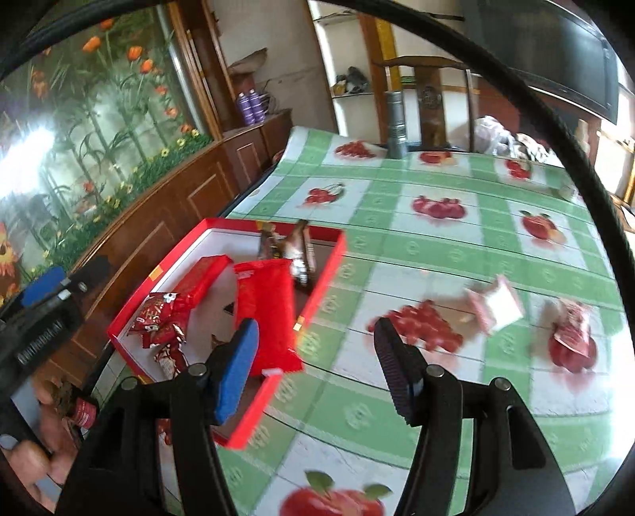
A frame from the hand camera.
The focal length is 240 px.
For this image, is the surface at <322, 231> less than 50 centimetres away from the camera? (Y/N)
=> Y
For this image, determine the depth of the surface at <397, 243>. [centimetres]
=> Its depth is about 29.5 centimetres.
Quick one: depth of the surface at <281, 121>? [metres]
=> About 1.406 metres.
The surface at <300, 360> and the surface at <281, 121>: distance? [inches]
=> Around 62.8 inches.
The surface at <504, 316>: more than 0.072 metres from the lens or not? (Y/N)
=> Y
